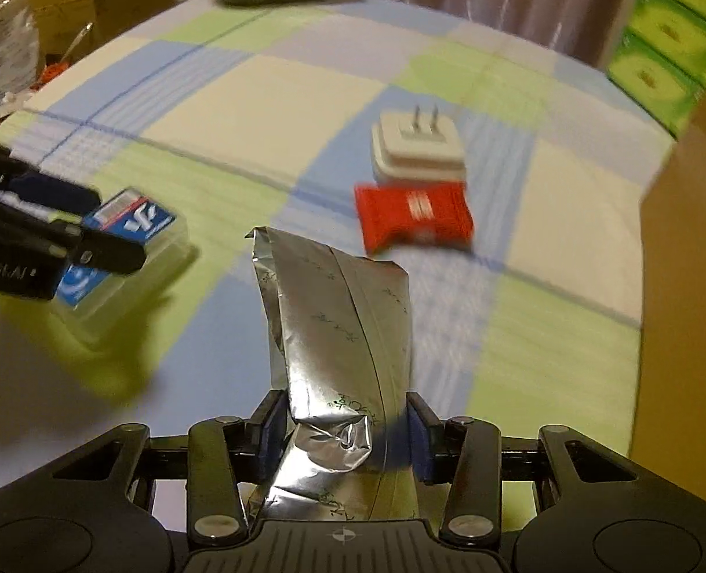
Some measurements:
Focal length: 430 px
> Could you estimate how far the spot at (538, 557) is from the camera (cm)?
4.8 cm
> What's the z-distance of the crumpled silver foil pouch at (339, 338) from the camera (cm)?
11.2 cm
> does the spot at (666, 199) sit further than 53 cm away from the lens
no
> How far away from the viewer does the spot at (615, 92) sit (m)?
0.458 m
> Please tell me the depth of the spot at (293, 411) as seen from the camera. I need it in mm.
99 mm
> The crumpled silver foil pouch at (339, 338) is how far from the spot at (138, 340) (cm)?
14.0 cm
